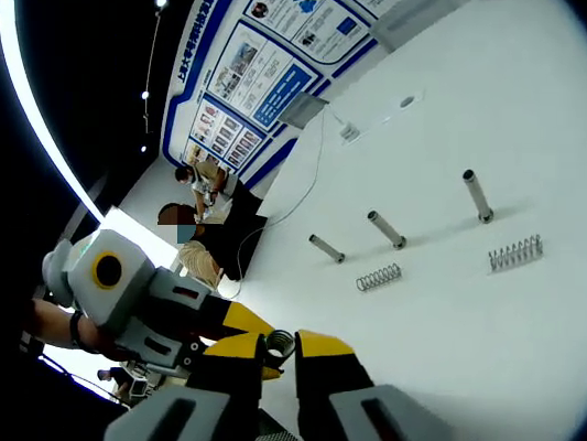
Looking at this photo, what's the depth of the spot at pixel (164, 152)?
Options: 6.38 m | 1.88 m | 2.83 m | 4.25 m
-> 4.25 m
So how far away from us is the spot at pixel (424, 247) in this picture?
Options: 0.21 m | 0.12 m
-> 0.21 m
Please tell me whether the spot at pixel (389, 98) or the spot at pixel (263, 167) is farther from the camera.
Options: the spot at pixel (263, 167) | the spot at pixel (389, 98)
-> the spot at pixel (263, 167)
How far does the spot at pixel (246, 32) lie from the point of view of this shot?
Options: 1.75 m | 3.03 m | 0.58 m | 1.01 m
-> 1.75 m
